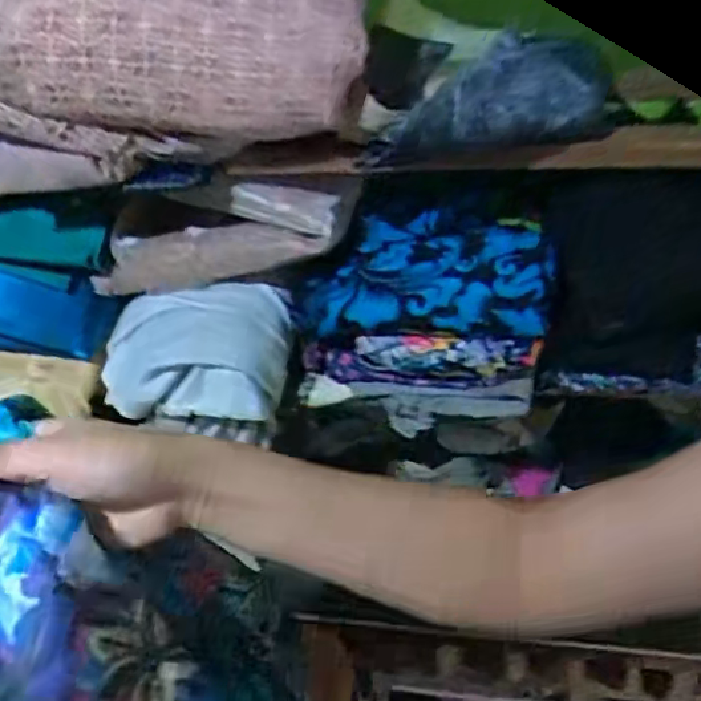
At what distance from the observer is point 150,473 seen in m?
0.349

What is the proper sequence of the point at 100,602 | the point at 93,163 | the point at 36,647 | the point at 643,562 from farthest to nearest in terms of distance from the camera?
the point at 93,163, the point at 643,562, the point at 100,602, the point at 36,647

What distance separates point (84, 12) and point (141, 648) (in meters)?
0.425

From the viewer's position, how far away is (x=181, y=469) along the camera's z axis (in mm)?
356

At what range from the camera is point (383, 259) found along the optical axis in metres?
0.669

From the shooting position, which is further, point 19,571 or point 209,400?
point 209,400

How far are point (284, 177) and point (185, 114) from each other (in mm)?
117

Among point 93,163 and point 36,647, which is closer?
point 36,647

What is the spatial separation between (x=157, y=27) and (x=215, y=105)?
0.213 ft

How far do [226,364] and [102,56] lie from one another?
27.0 centimetres

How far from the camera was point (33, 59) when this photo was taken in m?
0.528

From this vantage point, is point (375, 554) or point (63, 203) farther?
point (63, 203)

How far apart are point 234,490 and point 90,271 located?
39.9 cm

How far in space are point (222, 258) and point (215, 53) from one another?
0.196m

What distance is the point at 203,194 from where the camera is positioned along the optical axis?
25.69 inches

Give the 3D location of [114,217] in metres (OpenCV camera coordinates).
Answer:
(-0.215, -0.122, 0.677)

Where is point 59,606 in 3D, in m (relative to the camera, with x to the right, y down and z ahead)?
(-0.124, 0.108, 0.314)

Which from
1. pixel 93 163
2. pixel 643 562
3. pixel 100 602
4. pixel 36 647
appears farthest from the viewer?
pixel 93 163

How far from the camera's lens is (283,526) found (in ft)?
1.239

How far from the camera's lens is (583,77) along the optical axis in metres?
0.547

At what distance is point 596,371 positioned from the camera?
0.682 meters

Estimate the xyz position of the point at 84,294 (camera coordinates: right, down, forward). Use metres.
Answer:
(-0.255, -0.054, 0.709)

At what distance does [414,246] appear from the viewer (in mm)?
671
